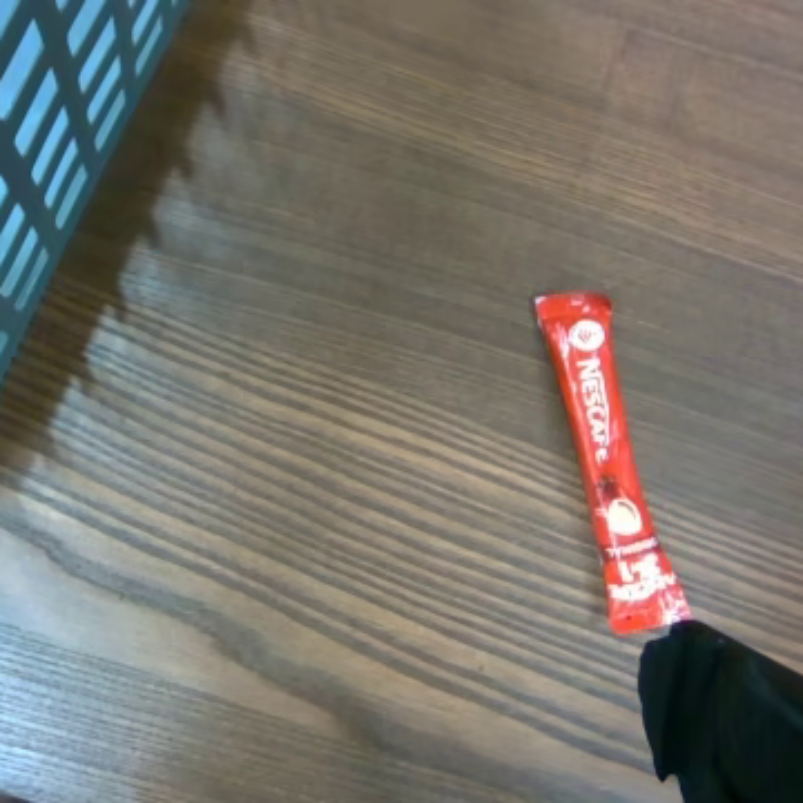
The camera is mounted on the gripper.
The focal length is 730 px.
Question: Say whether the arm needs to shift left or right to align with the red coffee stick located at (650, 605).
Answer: right

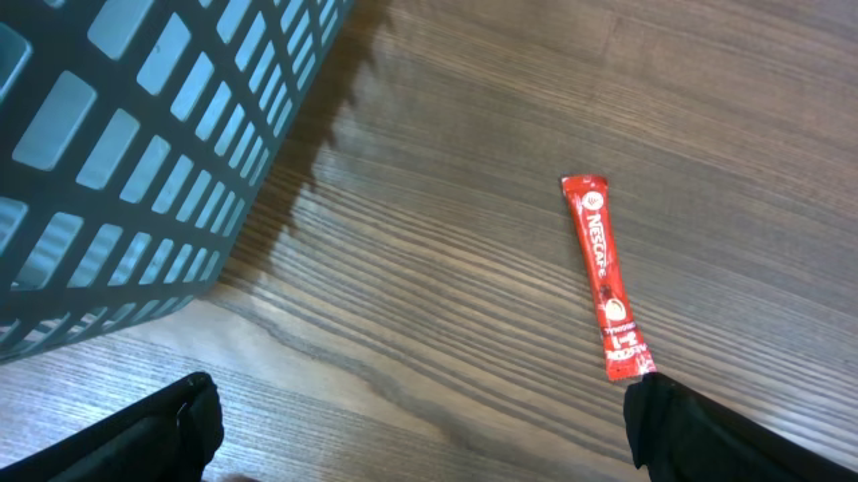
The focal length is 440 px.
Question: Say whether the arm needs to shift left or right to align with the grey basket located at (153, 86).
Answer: left

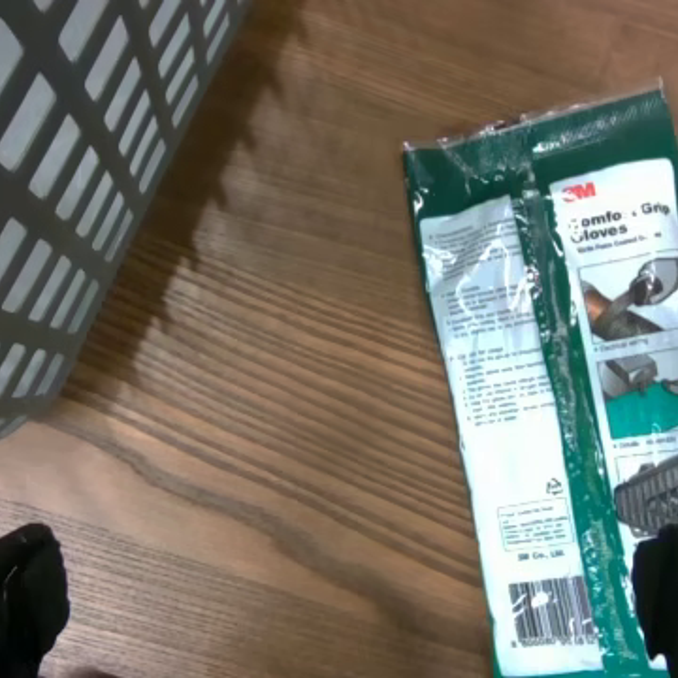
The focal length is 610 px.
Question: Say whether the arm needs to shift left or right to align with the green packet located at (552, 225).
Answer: right

